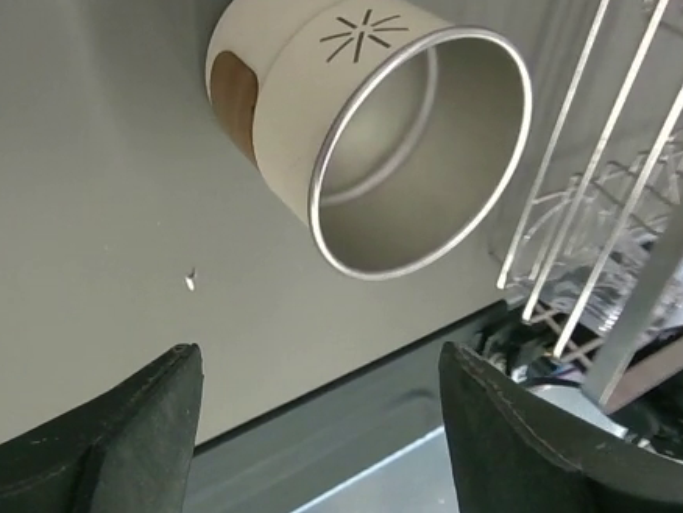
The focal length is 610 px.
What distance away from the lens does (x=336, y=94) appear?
152mm

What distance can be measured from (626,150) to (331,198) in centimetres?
27.5

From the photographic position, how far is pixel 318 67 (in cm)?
15.9

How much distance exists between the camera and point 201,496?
360 millimetres

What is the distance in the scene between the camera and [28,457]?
77mm

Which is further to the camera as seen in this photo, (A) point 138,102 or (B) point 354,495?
(B) point 354,495

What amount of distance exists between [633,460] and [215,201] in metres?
0.194

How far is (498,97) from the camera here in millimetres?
187

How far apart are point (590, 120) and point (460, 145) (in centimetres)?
19.3

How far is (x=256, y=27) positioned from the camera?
18.5 centimetres

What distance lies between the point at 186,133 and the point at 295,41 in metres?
0.067

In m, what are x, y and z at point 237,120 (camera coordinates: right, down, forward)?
(-0.033, -0.042, 0.191)

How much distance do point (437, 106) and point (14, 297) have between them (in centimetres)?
16.6

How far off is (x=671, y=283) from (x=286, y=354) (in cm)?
18.8

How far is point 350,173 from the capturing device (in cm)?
22.5

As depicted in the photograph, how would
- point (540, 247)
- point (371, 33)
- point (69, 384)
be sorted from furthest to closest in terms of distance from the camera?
1. point (540, 247)
2. point (69, 384)
3. point (371, 33)

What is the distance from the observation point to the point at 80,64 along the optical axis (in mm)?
184

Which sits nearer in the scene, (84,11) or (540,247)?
(84,11)

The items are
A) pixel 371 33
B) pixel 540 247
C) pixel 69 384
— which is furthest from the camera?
pixel 540 247

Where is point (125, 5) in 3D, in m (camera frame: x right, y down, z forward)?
(-0.065, -0.075, 0.182)

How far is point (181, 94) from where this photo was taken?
209mm

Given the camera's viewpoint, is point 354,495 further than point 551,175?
Yes

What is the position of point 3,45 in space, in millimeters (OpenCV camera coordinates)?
(-96, -60, 170)
